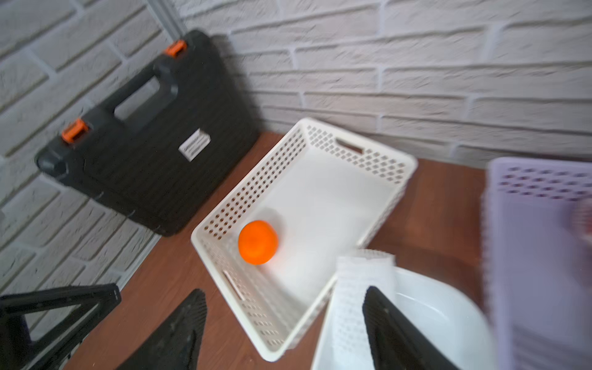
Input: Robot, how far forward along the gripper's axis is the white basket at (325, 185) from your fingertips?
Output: 333 millimetres
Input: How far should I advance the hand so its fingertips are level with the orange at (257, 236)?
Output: 229 millimetres
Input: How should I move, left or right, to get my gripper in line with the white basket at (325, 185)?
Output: right
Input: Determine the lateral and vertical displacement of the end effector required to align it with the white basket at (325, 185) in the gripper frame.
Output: right: 82 millimetres / down: 118 millimetres
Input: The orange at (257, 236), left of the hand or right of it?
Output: left
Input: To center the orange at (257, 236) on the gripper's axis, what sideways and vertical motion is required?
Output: left: 53 millimetres / down: 161 millimetres
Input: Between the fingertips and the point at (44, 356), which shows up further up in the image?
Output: the fingertips
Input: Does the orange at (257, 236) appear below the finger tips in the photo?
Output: no
